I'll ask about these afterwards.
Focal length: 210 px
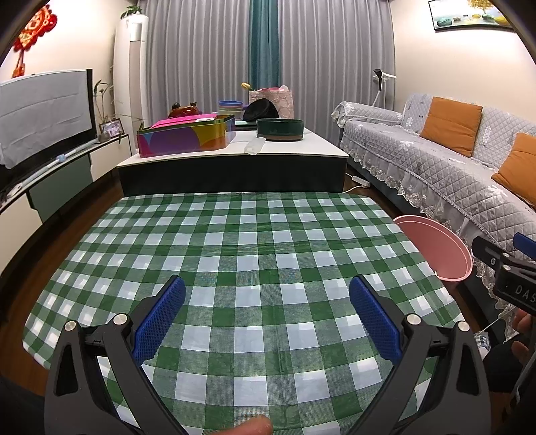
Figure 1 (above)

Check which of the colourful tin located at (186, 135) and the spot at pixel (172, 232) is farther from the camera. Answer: colourful tin located at (186, 135)
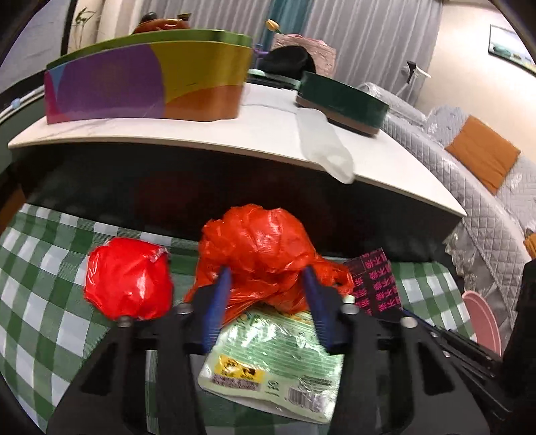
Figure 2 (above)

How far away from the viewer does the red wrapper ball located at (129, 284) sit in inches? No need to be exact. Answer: 4
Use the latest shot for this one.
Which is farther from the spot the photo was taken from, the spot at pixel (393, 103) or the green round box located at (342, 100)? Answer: spot at pixel (393, 103)
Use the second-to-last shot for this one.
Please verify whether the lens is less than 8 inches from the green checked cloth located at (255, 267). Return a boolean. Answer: false
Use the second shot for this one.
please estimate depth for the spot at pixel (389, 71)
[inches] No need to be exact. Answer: 56
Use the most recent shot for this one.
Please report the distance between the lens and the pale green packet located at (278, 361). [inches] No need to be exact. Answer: 5
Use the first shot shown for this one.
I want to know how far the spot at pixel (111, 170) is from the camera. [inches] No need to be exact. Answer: 50
